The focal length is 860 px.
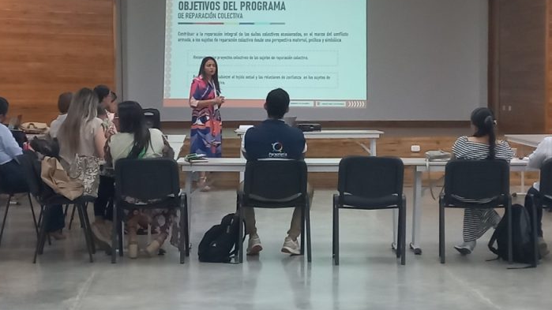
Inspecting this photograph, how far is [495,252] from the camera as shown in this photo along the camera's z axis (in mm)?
6320

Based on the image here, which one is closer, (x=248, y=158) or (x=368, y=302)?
(x=368, y=302)

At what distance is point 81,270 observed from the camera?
594 centimetres

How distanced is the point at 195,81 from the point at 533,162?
439 centimetres

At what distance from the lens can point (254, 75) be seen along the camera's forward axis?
13.2m

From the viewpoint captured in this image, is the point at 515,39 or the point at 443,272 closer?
the point at 443,272

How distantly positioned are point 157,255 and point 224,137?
5.46 meters

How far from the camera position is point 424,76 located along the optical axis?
14850 millimetres

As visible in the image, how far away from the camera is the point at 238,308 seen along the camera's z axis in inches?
193

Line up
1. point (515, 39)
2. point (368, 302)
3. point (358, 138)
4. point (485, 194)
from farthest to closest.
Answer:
point (515, 39) → point (358, 138) → point (485, 194) → point (368, 302)

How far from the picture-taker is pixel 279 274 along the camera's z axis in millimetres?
5784

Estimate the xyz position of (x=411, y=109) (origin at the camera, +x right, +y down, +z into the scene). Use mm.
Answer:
(2374, -800, 14897)

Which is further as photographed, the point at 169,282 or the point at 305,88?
the point at 305,88

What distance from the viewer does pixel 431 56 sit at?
14.8 meters

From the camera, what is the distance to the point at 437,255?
643cm

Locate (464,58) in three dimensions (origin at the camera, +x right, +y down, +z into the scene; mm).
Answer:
(3301, -1684, 14854)

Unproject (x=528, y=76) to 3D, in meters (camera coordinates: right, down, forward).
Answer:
(3.75, -1.16, 12.58)

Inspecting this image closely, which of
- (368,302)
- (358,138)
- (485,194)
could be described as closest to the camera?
(368,302)

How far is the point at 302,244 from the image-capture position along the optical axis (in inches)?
249

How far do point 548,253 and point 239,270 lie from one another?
7.79 feet

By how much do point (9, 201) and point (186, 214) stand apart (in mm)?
1642

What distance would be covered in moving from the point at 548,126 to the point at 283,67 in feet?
13.1

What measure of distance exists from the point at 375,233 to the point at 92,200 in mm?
2487
